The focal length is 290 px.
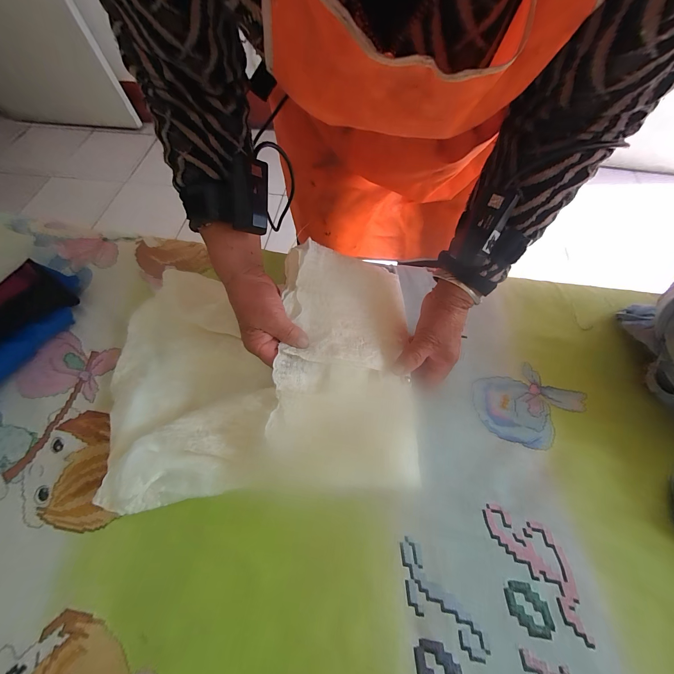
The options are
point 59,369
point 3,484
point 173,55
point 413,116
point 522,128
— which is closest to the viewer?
point 413,116

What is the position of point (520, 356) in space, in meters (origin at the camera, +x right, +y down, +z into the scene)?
(0.271, 0.029, 0.433)

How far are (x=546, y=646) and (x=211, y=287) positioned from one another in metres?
0.56

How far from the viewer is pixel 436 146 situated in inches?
12.76

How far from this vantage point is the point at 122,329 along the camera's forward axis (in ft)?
1.50

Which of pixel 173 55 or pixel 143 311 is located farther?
pixel 143 311

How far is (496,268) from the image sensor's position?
315 mm

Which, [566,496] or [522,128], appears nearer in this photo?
[522,128]

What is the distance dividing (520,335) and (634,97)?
0.964ft

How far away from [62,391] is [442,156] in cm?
57.8

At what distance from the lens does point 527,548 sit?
329mm

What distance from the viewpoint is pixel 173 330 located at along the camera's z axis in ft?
1.36

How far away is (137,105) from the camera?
1731 mm

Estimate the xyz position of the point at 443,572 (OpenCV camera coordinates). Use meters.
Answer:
(0.116, 0.258, 0.321)

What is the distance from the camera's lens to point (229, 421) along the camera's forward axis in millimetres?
348

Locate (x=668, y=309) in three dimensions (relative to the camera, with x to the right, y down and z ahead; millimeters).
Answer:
(407, -33, 360)

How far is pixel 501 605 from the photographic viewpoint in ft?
1.01

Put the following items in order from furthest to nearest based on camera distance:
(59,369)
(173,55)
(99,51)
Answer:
(99,51) → (59,369) → (173,55)

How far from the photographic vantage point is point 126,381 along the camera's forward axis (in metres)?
0.39

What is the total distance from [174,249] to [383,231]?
395mm

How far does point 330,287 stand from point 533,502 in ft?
1.17

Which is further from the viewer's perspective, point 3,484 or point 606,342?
point 606,342

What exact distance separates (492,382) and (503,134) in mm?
302
